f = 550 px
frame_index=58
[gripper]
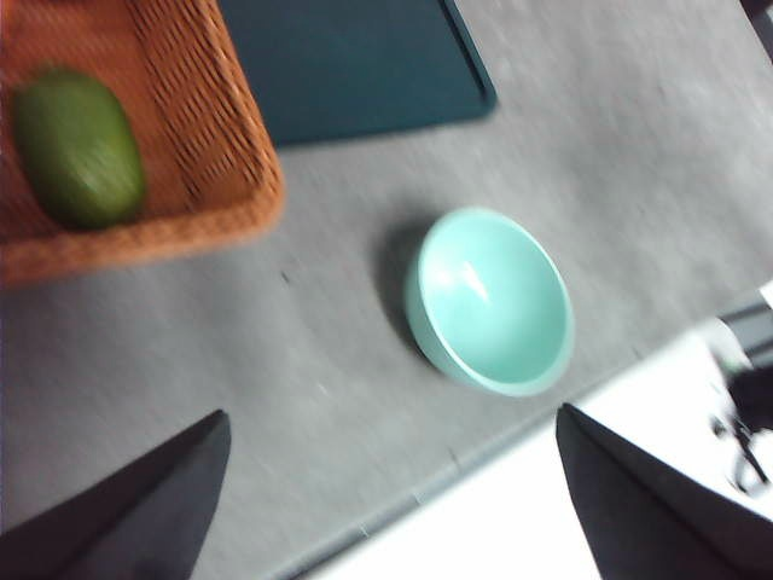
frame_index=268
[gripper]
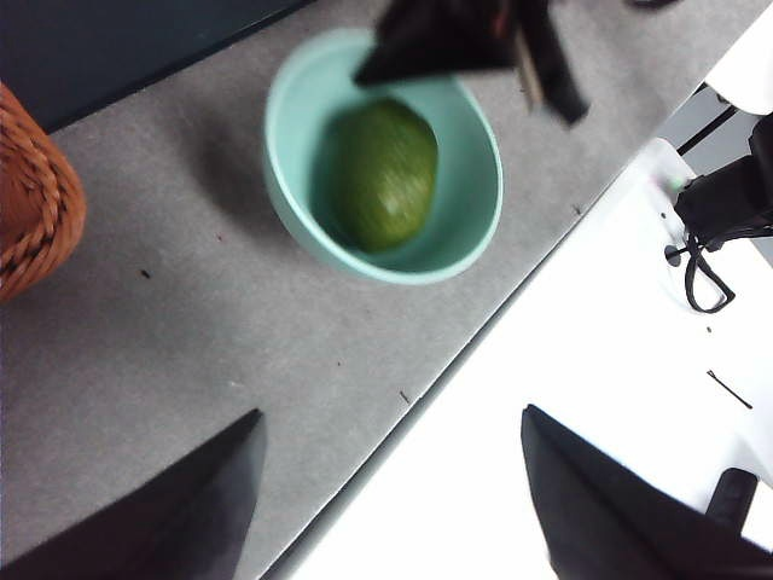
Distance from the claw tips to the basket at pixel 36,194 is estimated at eighteen centimetres.
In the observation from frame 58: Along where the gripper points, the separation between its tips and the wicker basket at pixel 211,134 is twenty-one centimetres.
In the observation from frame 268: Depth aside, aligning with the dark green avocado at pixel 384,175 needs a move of one centimetre left and three centimetres up.
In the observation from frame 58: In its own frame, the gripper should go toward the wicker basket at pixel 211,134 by ten centimetres left and five centimetres up.
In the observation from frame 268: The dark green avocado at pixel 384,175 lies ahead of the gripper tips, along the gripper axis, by seventeen centimetres.
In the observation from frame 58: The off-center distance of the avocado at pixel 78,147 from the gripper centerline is fourteen centimetres left.
